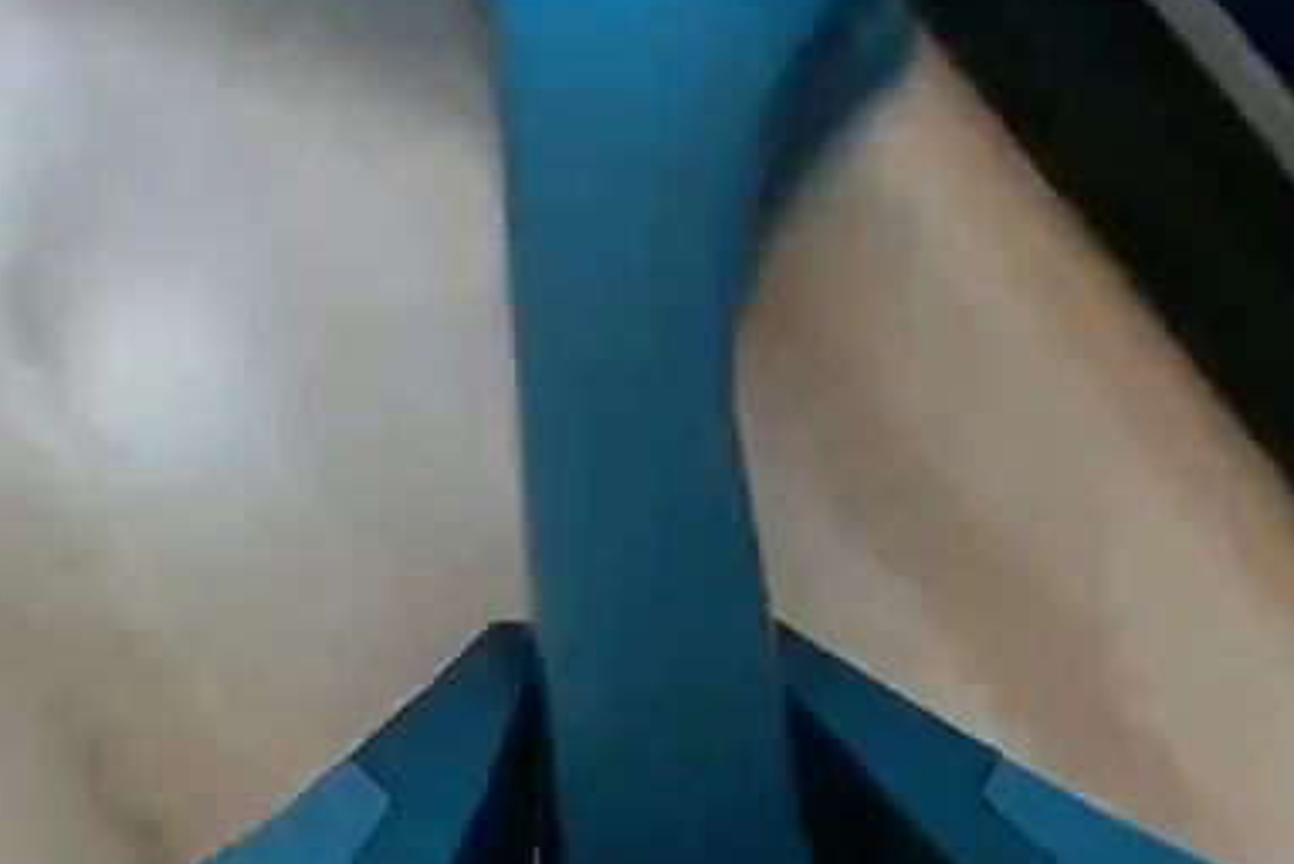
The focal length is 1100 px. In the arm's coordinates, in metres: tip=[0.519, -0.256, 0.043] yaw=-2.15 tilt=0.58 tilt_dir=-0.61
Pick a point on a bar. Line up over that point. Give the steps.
Bar: pixel (624, 482)
Going straight down, the gripper lands at: (649, 666)
Gap right in the picture: about -0.005 m
Gap up in the picture: about 0.013 m
Picture right, in the arm's axes = (cos(yaw), sin(yaw)) = (cos(-2.15), sin(-2.15)) = (-0.547, -0.837)
Picture up, in the arm's axes = (-sin(yaw), cos(yaw)) = (0.837, -0.547)
Move = gap right * picture right + gap up * picture up = -0.005 * (-0.547, -0.837) + 0.013 * (0.837, -0.547) = (0.014, -0.003) m
Target = tip + move = (0.519, -0.256) + (0.014, -0.003) = (0.533, -0.259) m
Distance to move = sqrt(0.014^2 + (-0.003)^2) = 0.014 m
Lined up already (within 0.02 m)? 0.014 < 0.02, so yes
